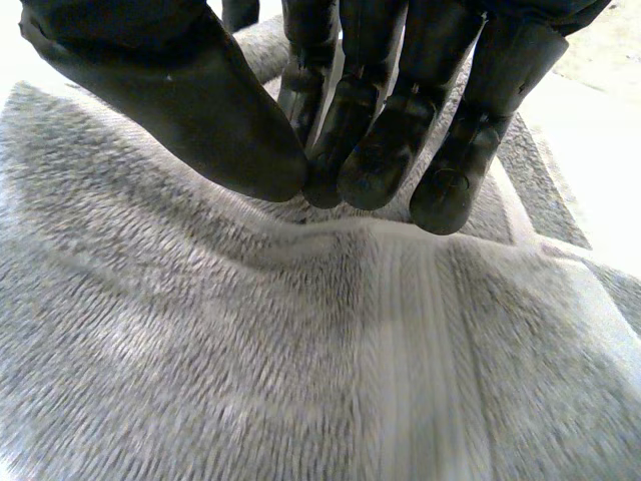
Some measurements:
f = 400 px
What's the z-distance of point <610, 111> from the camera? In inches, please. 20.0 in
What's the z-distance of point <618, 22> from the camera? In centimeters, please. 53.3 cm
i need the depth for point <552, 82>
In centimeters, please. 58.2 cm
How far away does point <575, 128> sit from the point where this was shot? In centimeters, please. 44.9 cm
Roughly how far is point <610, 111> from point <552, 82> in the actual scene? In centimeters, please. 10.5 cm
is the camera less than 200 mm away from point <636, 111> No
